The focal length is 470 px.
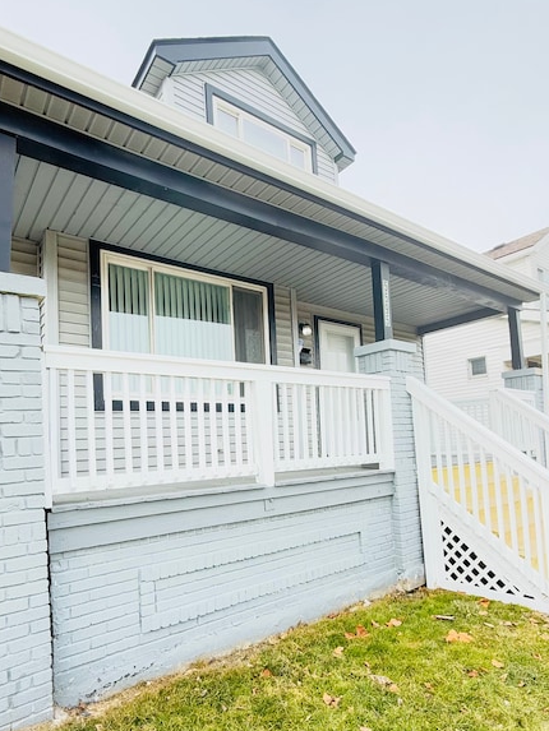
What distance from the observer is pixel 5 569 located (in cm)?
236

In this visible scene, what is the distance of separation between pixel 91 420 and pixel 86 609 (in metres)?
1.17

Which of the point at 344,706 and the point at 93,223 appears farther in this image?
the point at 93,223

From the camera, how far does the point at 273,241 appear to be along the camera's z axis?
5.50 metres

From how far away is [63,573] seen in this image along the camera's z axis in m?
2.63

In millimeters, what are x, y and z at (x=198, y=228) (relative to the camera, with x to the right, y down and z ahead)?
(-810, -1391, 5089)

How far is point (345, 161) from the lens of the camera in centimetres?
954

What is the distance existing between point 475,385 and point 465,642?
1193 centimetres

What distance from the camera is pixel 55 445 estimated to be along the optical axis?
9.05 ft

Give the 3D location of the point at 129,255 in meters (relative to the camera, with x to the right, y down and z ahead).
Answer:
(-1.65, -1.20, 5.42)

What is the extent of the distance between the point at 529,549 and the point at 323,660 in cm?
225

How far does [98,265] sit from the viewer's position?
5.15m

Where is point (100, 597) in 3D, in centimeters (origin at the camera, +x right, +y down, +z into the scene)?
(-110, 146, 273)

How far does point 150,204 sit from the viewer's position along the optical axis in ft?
15.0

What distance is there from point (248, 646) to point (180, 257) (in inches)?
168

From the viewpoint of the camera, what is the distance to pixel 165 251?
558cm

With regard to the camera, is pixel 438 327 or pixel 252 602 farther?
pixel 438 327

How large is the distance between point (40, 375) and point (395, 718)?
2.79m

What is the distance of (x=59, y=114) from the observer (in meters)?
3.29

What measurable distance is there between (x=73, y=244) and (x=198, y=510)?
337 centimetres

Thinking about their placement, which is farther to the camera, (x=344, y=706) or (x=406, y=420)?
(x=406, y=420)

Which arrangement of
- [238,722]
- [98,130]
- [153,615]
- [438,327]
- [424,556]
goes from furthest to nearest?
[438,327]
[424,556]
[98,130]
[153,615]
[238,722]

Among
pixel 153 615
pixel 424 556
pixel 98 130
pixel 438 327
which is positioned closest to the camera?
pixel 153 615
